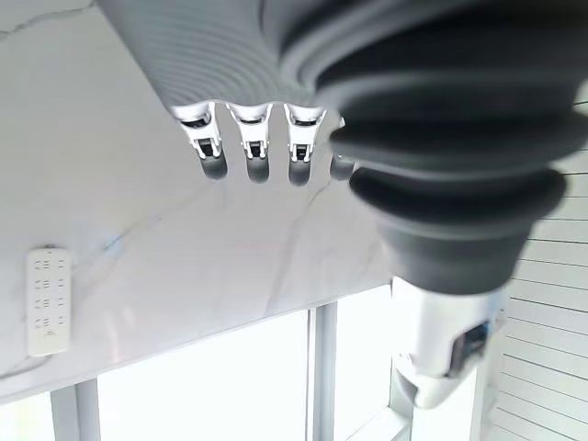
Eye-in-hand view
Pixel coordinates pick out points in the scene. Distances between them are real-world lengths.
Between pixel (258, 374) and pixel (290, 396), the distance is 11.1 in.
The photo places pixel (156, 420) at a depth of 42.0 in.
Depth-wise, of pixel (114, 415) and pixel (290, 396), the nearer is pixel (114, 415).
